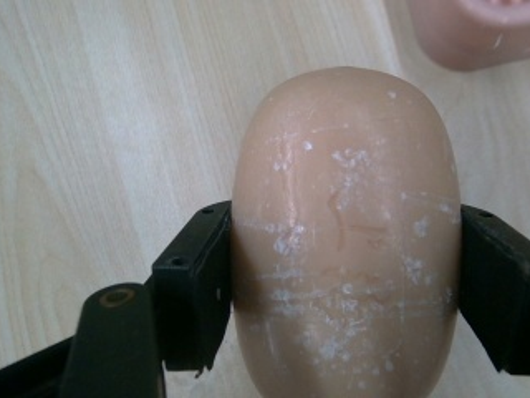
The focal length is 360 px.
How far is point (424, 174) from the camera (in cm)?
7.7
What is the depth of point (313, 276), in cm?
7.2
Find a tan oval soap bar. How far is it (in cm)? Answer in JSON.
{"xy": [346, 232], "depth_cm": 7.2}
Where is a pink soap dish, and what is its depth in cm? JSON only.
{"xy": [476, 33], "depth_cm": 12.6}
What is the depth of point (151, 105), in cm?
15.0
